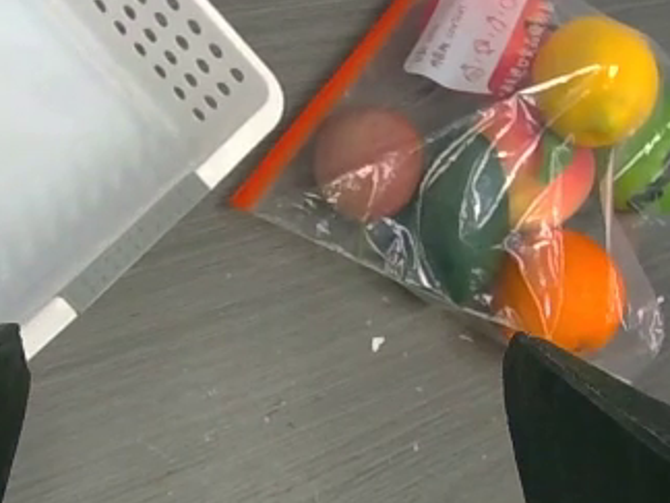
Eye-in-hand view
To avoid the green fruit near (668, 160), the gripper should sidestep left.
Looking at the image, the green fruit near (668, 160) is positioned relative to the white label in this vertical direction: down.
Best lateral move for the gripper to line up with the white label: right.
